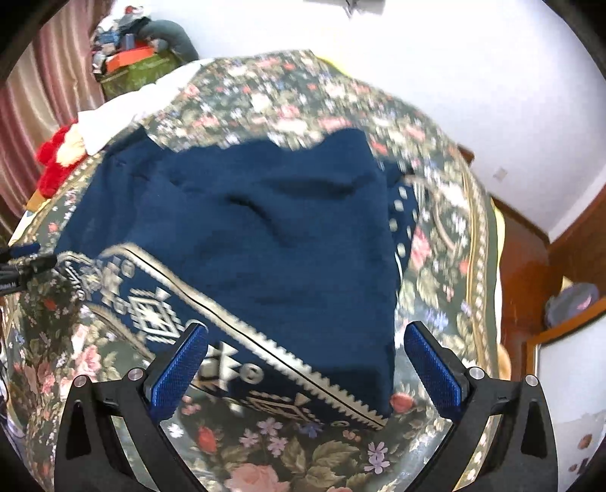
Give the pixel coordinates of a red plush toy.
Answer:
(52,159)

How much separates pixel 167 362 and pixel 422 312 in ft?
0.652

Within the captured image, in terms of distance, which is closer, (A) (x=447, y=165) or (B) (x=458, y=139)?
(A) (x=447, y=165)

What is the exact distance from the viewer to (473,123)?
3.015 ft

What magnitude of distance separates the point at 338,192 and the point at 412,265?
107mm

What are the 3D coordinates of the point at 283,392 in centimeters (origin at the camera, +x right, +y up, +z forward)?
(-1.3, -7.9, 11.7)

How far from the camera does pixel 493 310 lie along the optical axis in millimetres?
223

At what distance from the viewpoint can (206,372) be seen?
0.119 metres

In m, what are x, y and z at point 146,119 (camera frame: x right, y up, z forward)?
(-0.358, 0.307, 0.366)

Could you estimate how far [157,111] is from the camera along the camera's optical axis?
37.4cm

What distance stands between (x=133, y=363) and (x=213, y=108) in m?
0.481

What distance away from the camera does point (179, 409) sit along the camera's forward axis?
0.409 feet

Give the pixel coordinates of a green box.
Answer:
(139, 74)

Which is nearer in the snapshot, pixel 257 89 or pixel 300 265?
pixel 300 265

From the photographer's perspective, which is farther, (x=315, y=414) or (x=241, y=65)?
(x=241, y=65)

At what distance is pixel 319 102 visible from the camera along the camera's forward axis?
0.435 m

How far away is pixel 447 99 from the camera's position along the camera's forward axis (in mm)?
883

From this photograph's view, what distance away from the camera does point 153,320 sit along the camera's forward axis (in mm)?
130

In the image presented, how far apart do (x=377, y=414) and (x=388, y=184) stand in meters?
0.191
